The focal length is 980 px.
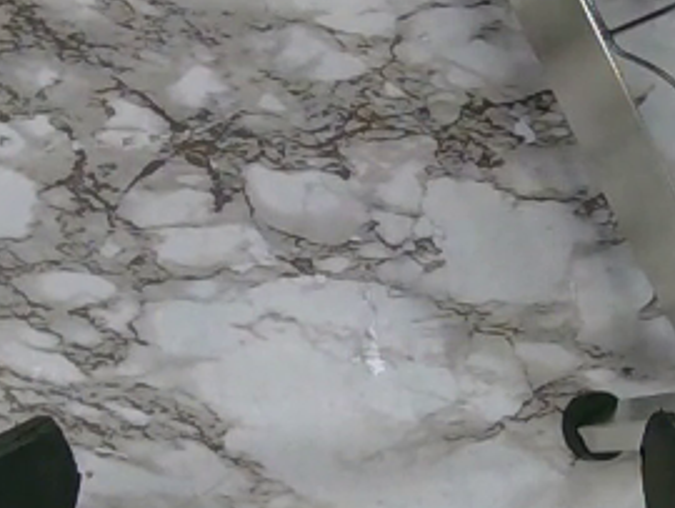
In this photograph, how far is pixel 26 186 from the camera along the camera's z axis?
0.936 ft

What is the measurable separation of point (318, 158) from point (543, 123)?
0.275ft

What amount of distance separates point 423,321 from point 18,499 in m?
0.20

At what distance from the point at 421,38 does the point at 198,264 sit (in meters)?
0.11

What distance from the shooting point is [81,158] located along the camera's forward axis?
11.47 inches

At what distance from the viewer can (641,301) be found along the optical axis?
341mm

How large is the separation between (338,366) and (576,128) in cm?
10.1

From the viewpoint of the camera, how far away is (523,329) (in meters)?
0.32

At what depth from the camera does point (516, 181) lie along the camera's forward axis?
33.4 cm

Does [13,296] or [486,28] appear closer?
[13,296]

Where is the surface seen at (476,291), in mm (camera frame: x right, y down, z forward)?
(46, 13, 322)

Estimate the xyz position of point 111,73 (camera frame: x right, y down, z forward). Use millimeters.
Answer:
(-66, -53, 299)

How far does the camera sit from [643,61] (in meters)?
0.36

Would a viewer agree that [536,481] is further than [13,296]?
Yes

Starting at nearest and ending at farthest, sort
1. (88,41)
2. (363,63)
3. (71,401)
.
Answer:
(71,401) → (88,41) → (363,63)

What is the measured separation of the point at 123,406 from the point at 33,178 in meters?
0.07

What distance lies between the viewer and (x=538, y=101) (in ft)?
1.12

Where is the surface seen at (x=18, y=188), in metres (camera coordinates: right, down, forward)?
(-0.090, -0.018, 0.284)

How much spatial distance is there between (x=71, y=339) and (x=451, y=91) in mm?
147

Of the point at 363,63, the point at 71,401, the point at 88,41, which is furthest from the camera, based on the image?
the point at 363,63

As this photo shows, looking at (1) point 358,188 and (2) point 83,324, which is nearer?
(2) point 83,324

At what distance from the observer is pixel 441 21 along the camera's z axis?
0.34m

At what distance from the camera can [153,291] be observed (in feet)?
0.95
